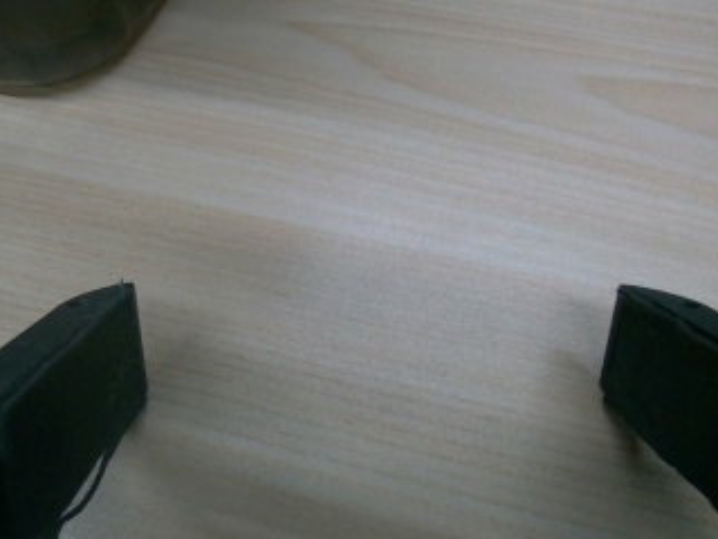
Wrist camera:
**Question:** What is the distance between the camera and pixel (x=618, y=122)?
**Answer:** roughly 13.8 cm

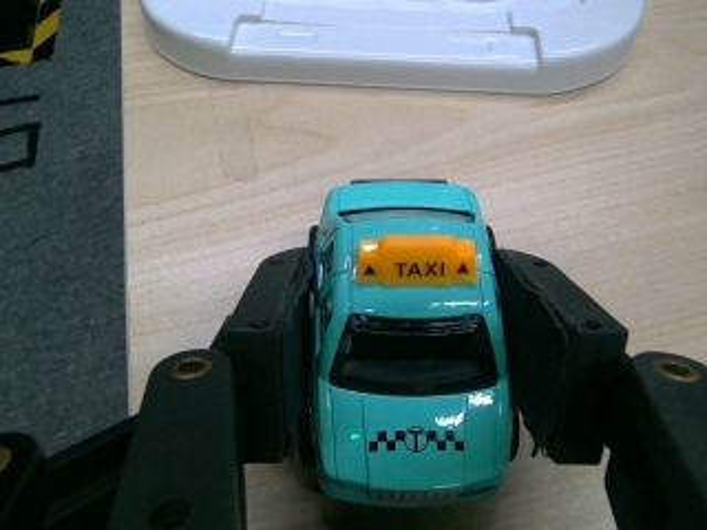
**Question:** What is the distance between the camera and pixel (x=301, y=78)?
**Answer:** roughly 15.0 cm

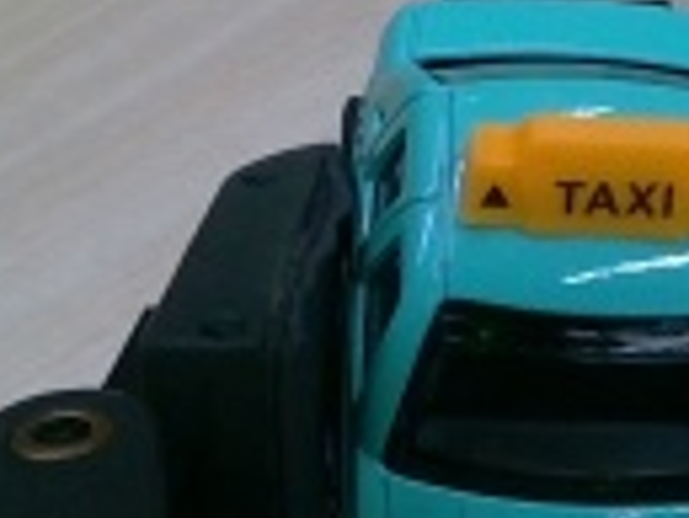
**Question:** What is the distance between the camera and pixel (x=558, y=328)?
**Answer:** roughly 8.1 cm

